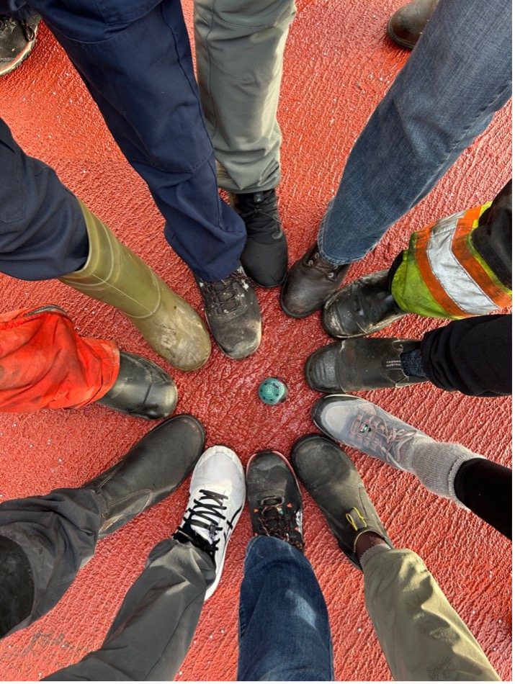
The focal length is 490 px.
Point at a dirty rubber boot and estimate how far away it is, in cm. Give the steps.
Location: (140, 298)
Edge pixels: (79, 200), (204, 361)
Span in the image = √((204 - 79)² + (361 - 200)²) = 204 px
Actual span ≈ 32.1 cm
Distance from the camera = focal length · actual span / span in the image = 490 · 32.1 / 204 = 77.1 cm
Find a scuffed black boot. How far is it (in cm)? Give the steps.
Location: (149, 471)
Edge pixels: (99, 533), (199, 422)
Span in the image = √((199 - 99)² + (533 - 422)²) = 149 px
Actual span ≈ 26.9 cm
Distance from the camera = focal length · actual span / span in the image = 490 · 26.9 / 149 = 88.5 cm
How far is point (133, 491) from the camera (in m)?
0.849
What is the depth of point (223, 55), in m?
0.652
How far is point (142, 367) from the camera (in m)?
0.892
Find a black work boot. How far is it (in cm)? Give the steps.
Location: (336, 492)
Edge pixels: (305, 437), (361, 568)
Span in the image = √((361 - 305)² + (568 - 437)²) = 142 px
Actual span ≈ 25.8 cm
Distance from the camera = focal length · actual span / span in the image = 490 · 25.8 / 142 = 89.0 cm
